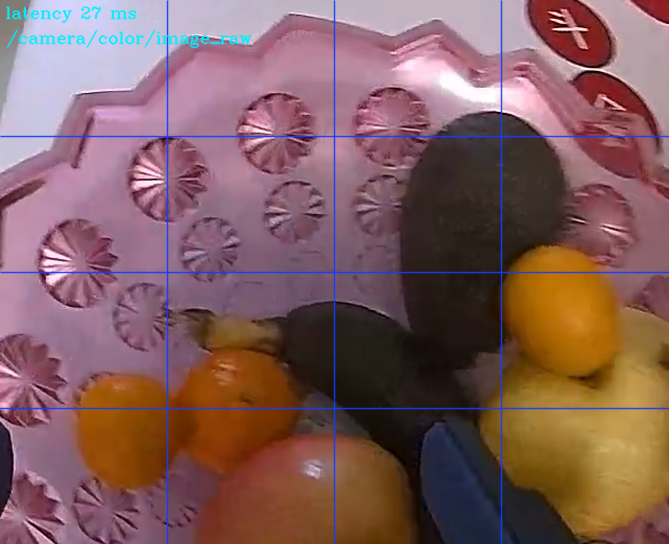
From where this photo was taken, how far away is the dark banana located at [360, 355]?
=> About 8.0in.
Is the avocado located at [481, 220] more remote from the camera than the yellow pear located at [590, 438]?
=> Yes.
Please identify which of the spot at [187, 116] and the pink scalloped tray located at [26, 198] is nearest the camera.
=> The pink scalloped tray located at [26, 198].
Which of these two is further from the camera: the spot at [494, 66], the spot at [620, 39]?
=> The spot at [620, 39].
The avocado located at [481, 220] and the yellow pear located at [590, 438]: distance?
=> About 2.7in.
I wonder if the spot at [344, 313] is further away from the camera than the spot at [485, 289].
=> Yes.
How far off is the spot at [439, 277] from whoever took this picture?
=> About 7.4in.
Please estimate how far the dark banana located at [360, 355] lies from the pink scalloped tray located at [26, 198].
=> About 4.6in.
